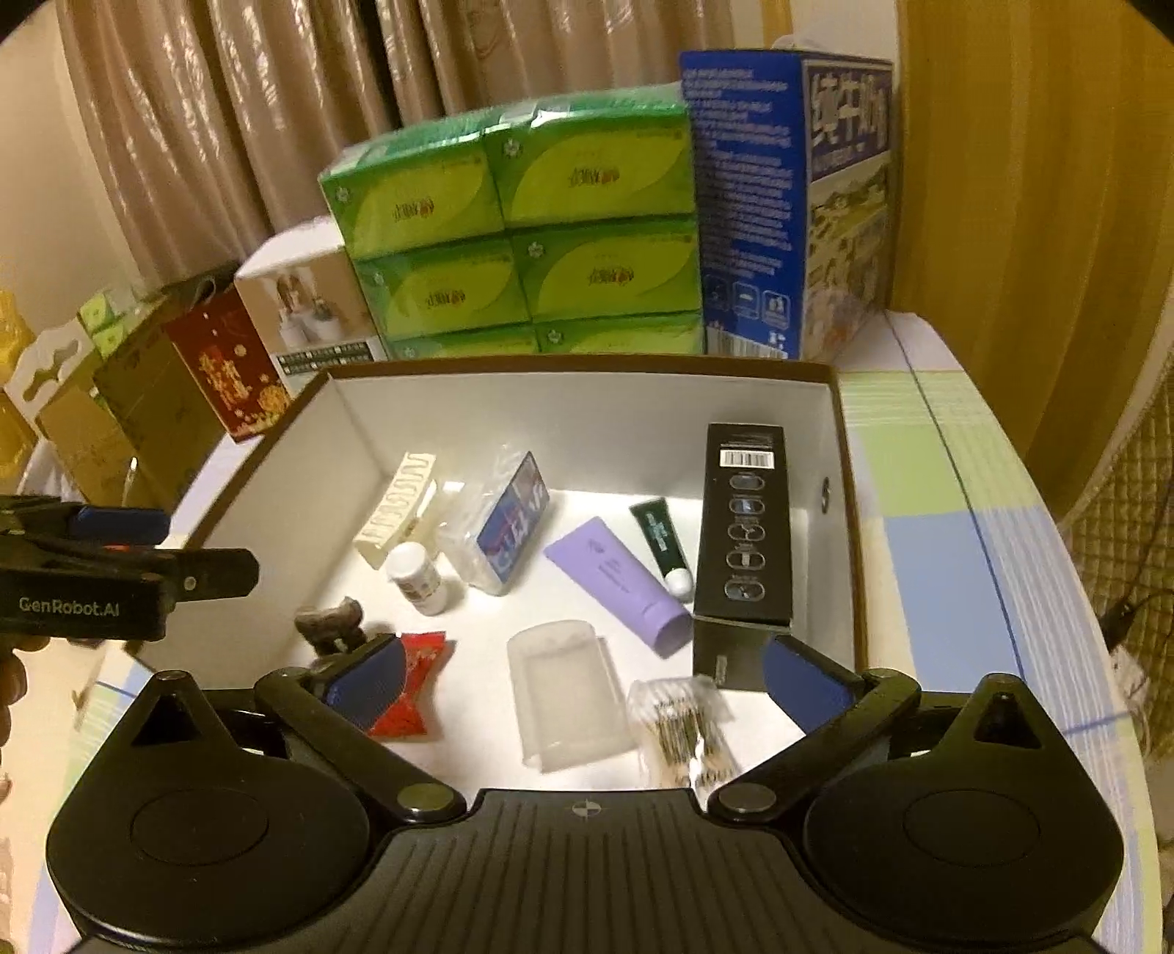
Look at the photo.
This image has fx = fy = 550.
width of the purple tube less than 6 cm?
a) No b) Yes
-> b) Yes
In which direction, left or right, would the bottle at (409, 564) need to slide to be horizontally centred in this wrist-camera image?
a) left b) right
-> b) right
Relative to the bottle, which way is the purple tube in the photo: right or left?
a) right b) left
-> a) right
